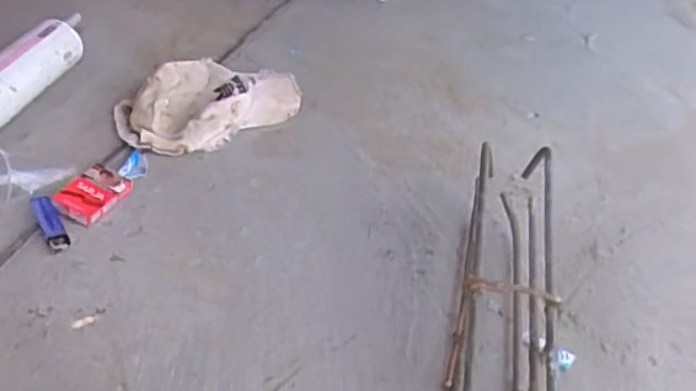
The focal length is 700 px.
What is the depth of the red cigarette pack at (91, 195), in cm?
87.8
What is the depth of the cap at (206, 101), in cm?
106.5
